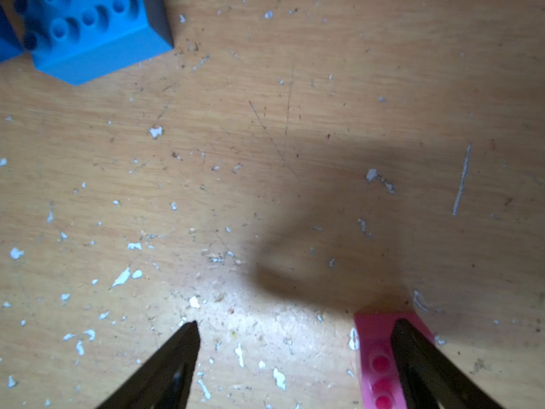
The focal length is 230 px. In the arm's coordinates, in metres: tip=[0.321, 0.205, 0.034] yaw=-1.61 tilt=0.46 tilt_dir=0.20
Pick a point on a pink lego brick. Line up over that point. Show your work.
Pink lego brick: at (379, 374)
Going straight down, the gripper lands at: (295, 303)
Gap right in the picture ≈ 0.038 m
Gap up in the picture ≈ -0.016 m
Picture right, in the arm's axes = (cos(yaw), sin(yaw)) = (cos(-1.61), sin(-1.61)) = (-0.039, -0.999)
Picture up, in the arm's axes = (-sin(yaw), cos(yaw)) = (0.999, -0.039)
Move = gap right · picture right + gap up · picture up = 0.038 · (-0.039, -0.999) + (-0.016) · (0.999, -0.039) = (-0.017, -0.037) m
Target = tip + move = (0.321, 0.205) + (-0.017, -0.037) = (0.304, 0.168) m
Distance to move = √((-0.017)² + (-0.037)²) = 0.041 m
Lined up to begin with (within 0.02 m)? 0.041 ≥ 0.02, so no
